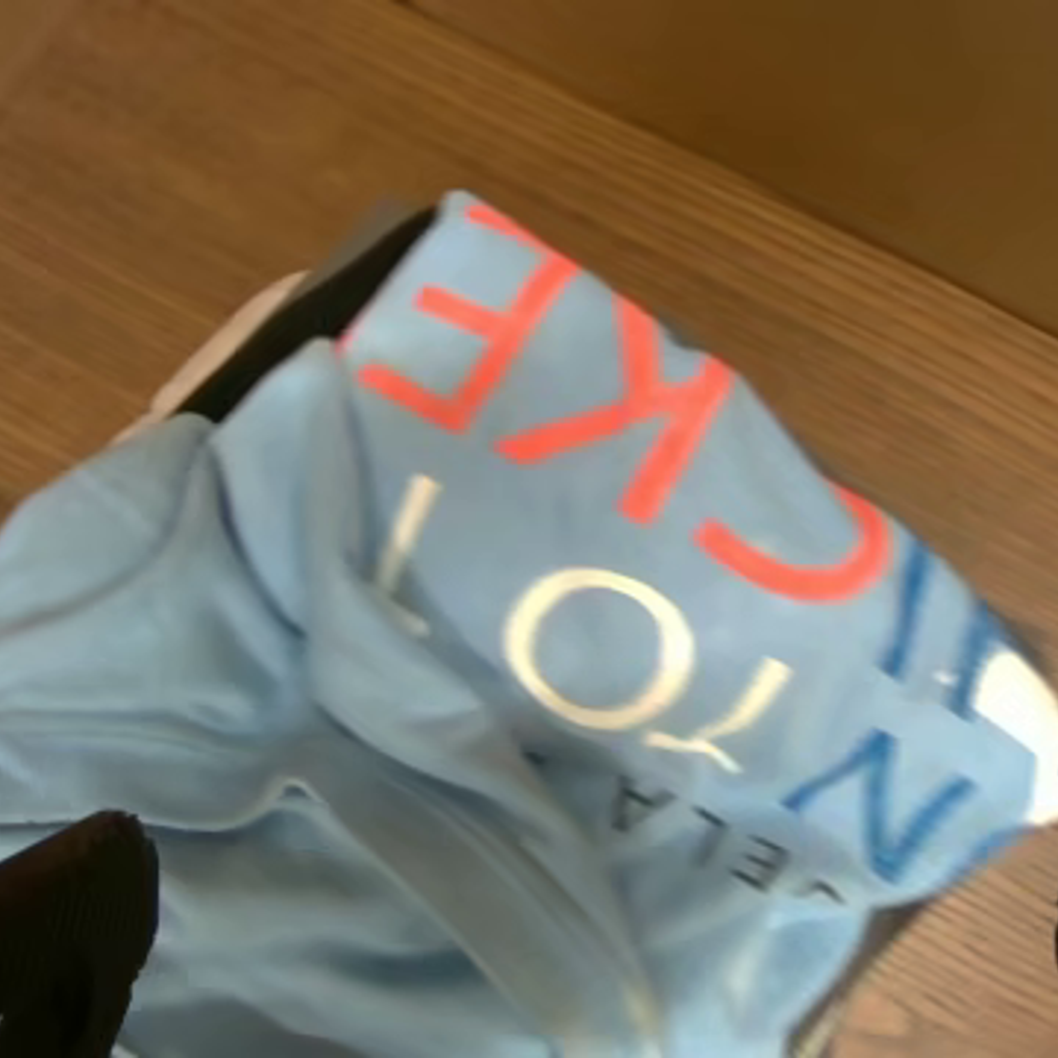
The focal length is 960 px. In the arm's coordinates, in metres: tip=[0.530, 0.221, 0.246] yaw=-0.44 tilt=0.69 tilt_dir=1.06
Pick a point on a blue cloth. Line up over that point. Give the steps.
Blue cloth: pixel (548, 709)
Spot straight below the gripper: (576, 814)
Gap right in the image ~ -0.006 m
Gap up in the image ~ 0.020 m
Image right, in the arm's axes = (cos(yaw), sin(yaw)) = (cos(-0.44), sin(-0.44)) = (0.905, -0.426)
Image up, in the arm's axes = (-sin(yaw), cos(yaw)) = (0.426, 0.905)
Move = gap right * image right + gap up * image up = -0.006 * (0.905, -0.426) + 0.020 * (0.426, 0.905) = (0.003, 0.021) m
Goal = tip + move = (0.530, 0.221) + (0.003, 0.021) = (0.533, 0.242) m
Distance to move = sqrt(0.003**2 + 0.021**2) = 0.021 m
Lined up already (within 0.02 m)? 0.021 >= 0.02, so no
